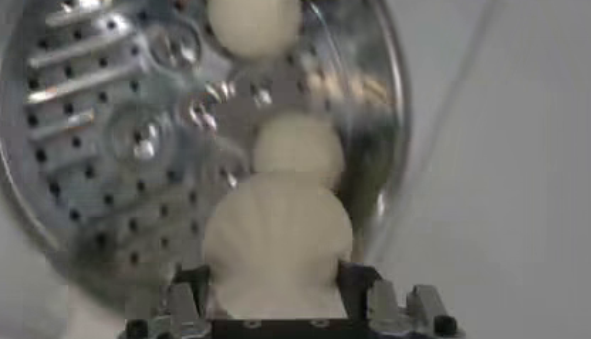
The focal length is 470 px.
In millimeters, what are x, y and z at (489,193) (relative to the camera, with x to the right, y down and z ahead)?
(227, 28, 574)

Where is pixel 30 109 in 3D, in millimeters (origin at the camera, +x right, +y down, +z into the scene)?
(-179, -40, 300)

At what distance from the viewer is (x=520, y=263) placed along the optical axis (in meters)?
0.501

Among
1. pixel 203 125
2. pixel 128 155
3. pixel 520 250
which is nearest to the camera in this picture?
pixel 128 155

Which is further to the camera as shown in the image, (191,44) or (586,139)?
(586,139)

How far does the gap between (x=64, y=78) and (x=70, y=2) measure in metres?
0.054

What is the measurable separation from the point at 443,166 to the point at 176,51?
0.423m

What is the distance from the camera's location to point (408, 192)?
2.170 feet

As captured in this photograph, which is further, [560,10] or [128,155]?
[560,10]

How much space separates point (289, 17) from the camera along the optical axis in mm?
358

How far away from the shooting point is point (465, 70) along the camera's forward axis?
71.6cm

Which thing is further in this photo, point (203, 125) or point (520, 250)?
point (520, 250)

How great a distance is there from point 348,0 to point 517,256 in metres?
0.322

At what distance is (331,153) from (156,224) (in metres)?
0.144

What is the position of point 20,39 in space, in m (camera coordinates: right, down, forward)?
(-0.182, -0.086, 0.293)

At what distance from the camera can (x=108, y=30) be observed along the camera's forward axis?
32.8 centimetres

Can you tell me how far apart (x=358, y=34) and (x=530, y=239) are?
0.953 ft

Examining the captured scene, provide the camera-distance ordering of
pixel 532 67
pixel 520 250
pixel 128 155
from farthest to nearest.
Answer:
pixel 532 67
pixel 520 250
pixel 128 155

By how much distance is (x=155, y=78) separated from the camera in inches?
13.64

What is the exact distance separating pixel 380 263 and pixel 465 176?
155mm

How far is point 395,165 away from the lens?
1.233 feet

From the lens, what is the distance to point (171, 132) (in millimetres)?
353

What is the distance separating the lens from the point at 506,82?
648mm
